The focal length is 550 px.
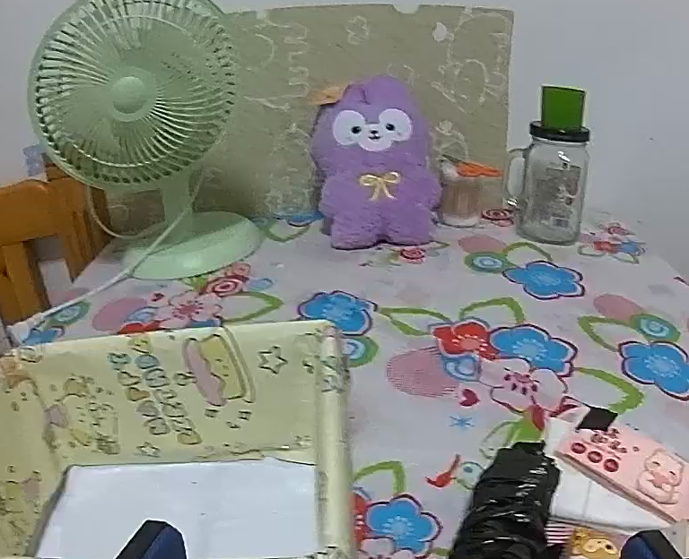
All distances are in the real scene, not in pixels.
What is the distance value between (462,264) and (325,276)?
14.6 cm

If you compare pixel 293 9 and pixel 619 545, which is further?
pixel 293 9

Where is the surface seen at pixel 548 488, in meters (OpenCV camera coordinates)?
(0.104, 0.105, 0.254)

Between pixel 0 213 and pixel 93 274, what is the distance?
0.239m

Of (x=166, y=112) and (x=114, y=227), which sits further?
(x=114, y=227)

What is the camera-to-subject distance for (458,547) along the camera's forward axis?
239mm

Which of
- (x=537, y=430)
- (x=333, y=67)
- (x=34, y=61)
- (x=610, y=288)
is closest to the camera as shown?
(x=537, y=430)

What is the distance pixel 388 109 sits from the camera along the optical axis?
0.652 meters

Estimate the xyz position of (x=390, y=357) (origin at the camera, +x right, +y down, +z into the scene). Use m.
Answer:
(0.036, 0.061, 0.429)

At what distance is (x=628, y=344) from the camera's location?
1.399 feet

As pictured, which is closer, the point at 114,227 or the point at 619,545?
the point at 619,545

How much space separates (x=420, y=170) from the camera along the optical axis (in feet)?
2.084

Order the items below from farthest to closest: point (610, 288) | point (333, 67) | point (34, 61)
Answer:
point (333, 67)
point (610, 288)
point (34, 61)

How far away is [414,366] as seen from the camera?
1.361 ft

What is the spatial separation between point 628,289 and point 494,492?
1.176ft

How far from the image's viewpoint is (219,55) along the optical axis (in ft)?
1.614

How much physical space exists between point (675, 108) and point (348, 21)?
487 mm

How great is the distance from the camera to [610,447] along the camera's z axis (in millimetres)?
273

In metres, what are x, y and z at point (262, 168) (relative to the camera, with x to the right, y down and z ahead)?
(-0.113, -0.154, 0.746)

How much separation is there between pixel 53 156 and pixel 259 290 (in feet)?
0.868

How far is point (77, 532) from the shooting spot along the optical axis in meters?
0.270

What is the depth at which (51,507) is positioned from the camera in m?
0.281

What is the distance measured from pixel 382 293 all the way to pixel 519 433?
0.744ft
